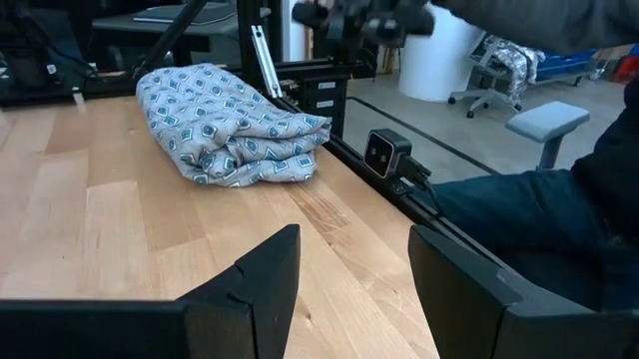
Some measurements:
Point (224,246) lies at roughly 28.1 cm from the camera.
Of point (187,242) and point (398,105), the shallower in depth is point (187,242).
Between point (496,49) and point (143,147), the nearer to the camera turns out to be point (143,147).
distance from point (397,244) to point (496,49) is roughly 303.6 cm
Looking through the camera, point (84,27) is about 82.8 cm away.
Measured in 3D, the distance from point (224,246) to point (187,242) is 3.3 cm.
